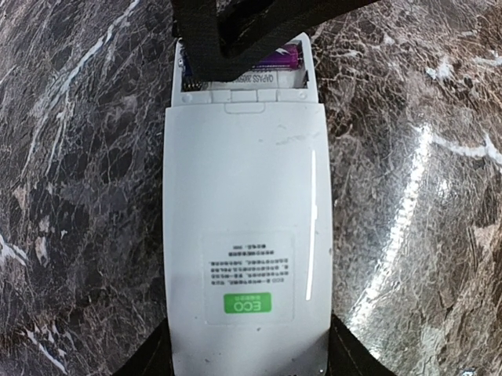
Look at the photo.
depth of the green ECO sticker	8 cm
the white remote control distance from lens	8 cm
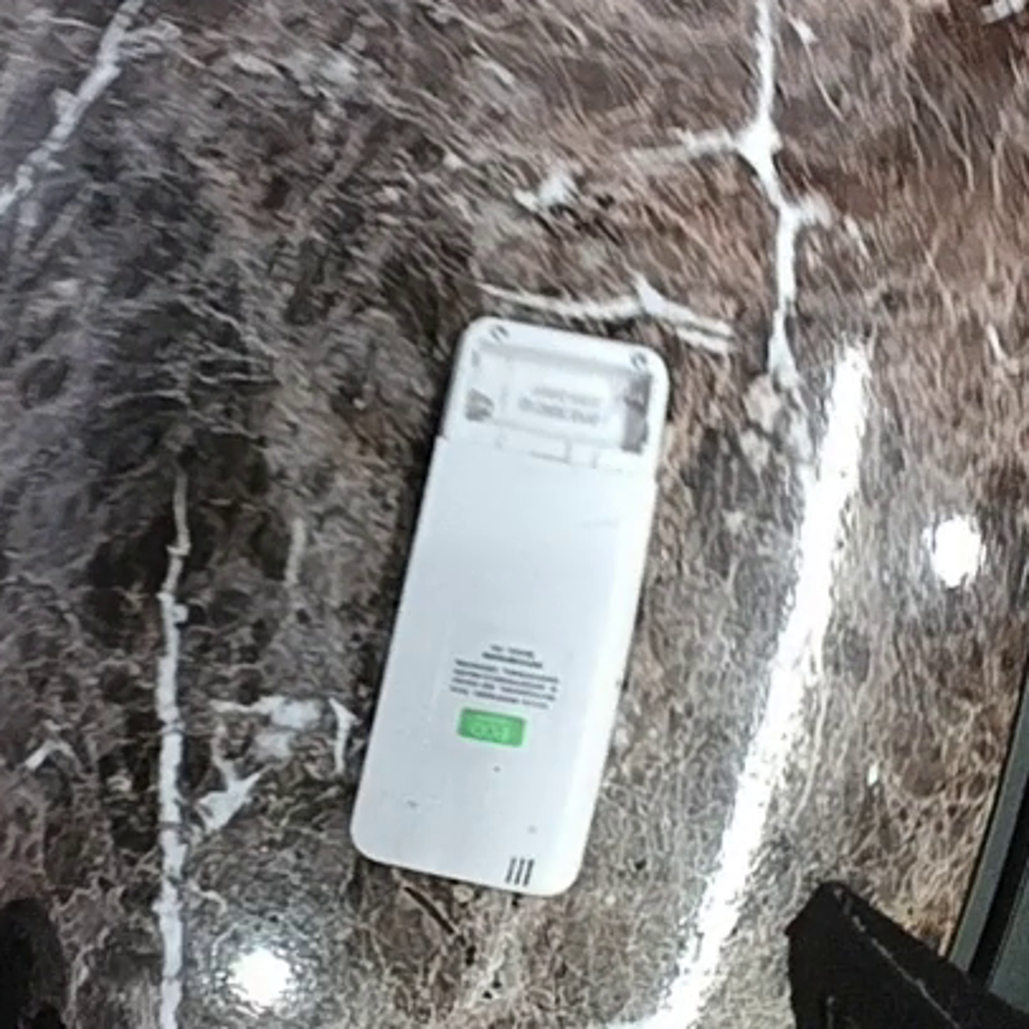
depth of the remote control	20 cm
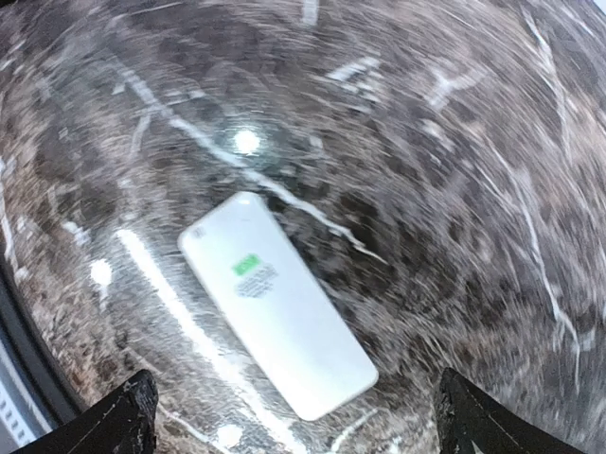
depth of the dark marble table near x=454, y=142	20 cm
